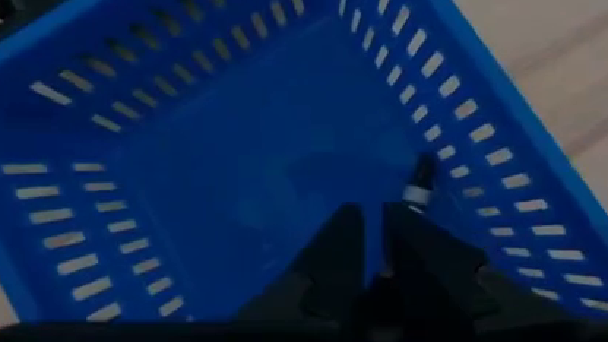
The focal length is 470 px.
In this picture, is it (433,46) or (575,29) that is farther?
(575,29)

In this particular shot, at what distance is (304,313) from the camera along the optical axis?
0.195 ft

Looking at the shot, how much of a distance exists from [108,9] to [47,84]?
27mm

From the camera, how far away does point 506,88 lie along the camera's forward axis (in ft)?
0.328

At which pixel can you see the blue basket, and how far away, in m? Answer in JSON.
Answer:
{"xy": [217, 168], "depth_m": 0.159}

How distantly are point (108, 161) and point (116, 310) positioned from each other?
0.053m

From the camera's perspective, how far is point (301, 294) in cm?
6.4

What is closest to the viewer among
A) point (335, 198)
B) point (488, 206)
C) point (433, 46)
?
point (433, 46)

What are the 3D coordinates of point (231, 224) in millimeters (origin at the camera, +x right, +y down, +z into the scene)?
(-23, 17, 158)

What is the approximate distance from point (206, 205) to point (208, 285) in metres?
0.026

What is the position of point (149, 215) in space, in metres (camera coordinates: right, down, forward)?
(-0.050, 0.014, 0.159)

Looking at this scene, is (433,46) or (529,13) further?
(529,13)

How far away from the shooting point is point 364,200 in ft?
0.510

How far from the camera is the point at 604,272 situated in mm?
100

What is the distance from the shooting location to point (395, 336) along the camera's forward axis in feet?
0.295

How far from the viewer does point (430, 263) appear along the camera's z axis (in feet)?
0.240

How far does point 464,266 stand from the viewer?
2.81 inches

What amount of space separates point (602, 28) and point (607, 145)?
0.134 feet
